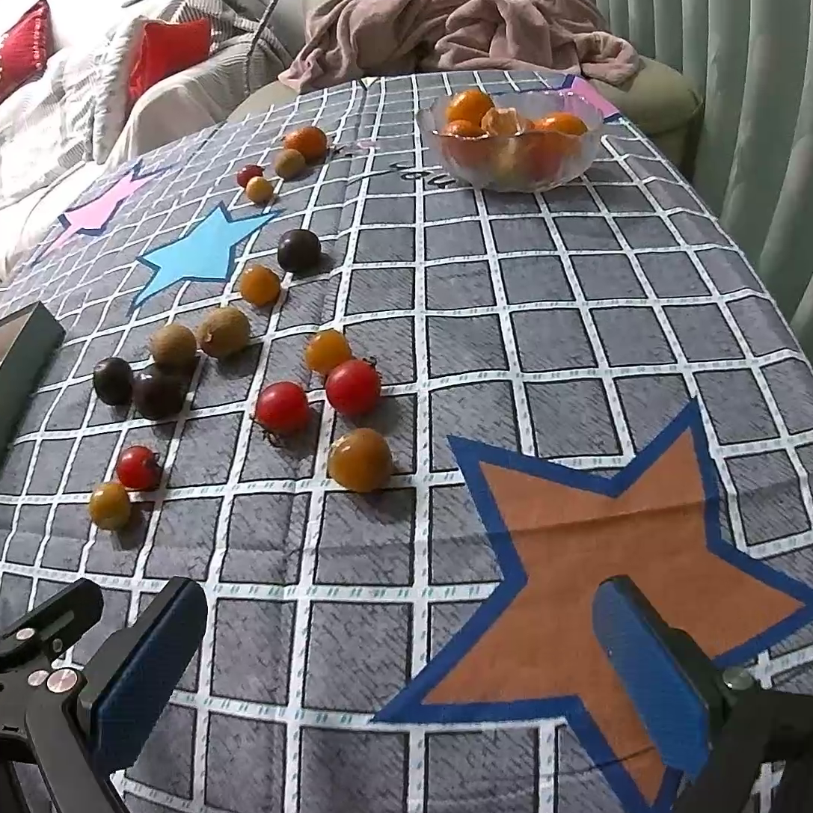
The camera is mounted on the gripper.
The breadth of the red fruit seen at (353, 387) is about 0.8in.
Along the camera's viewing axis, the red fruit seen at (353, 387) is 6.9in out.
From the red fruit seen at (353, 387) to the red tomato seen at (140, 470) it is 3.9in.
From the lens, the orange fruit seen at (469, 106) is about 9.9in away.
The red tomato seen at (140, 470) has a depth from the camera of 7.0in.
